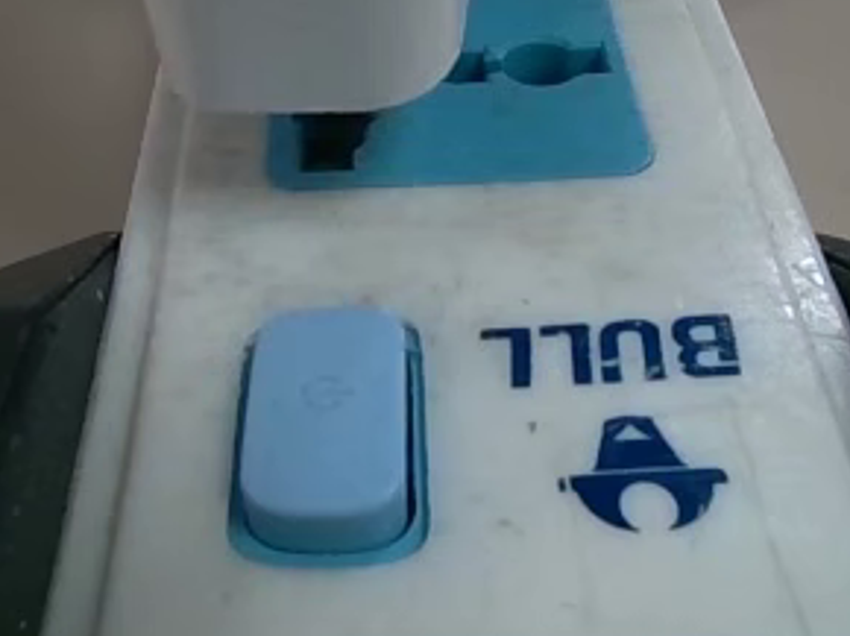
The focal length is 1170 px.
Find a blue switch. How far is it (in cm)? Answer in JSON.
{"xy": [326, 479], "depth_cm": 7.1}
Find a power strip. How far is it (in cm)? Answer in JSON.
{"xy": [672, 625], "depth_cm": 6.6}
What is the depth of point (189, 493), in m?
0.074
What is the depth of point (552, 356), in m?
0.081
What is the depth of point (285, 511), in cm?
6.9
